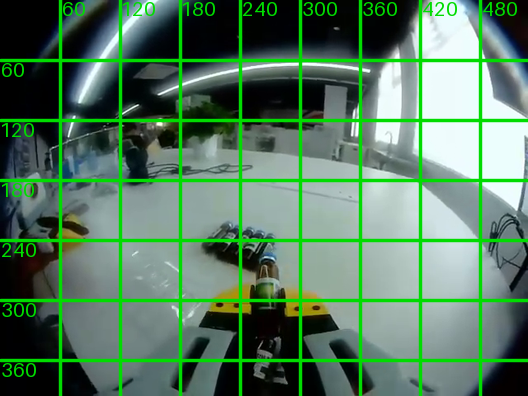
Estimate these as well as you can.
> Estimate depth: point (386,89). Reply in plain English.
I'd say 236.3 cm.
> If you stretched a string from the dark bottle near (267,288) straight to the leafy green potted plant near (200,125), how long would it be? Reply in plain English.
That's roughly 86.3 cm.
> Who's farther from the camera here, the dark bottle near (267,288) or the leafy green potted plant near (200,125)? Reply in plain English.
I'd go with the leafy green potted plant.
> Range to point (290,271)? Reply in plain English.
Roughly 21.8 cm.
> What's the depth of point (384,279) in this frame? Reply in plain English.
Its depth is about 19.6 cm.
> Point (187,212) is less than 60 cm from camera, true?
yes
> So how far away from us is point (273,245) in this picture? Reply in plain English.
Point (273,245) sits about 26.7 cm away.
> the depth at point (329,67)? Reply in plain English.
Estimated at 317.5 cm.
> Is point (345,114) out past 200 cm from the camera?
yes
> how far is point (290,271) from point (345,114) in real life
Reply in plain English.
That's roughly 553.1 cm.
